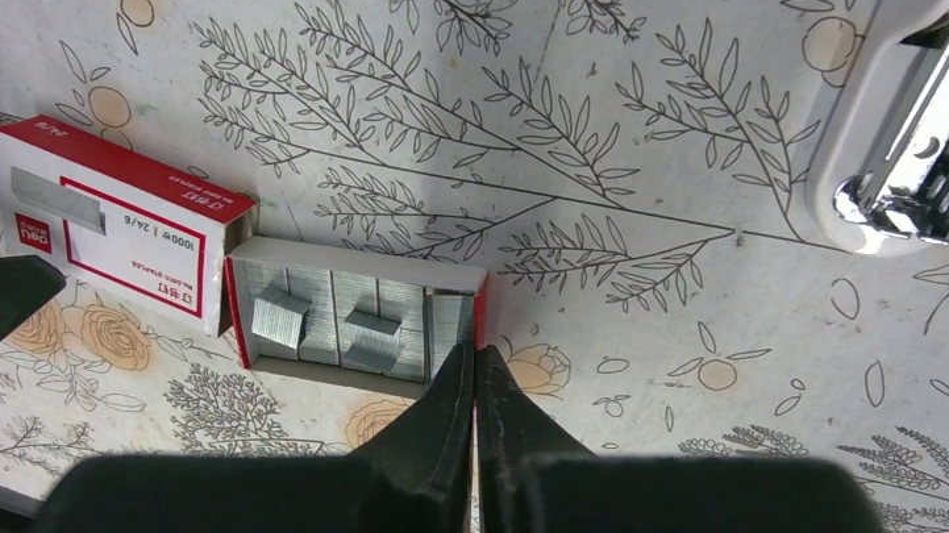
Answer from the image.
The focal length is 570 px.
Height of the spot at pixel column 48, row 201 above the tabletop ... 1.6 centimetres
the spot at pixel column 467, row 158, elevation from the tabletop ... 0.0 centimetres
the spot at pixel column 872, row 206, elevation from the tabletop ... 1.7 centimetres
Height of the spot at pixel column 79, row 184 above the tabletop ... 1.5 centimetres
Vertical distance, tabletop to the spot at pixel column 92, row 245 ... 1.6 centimetres
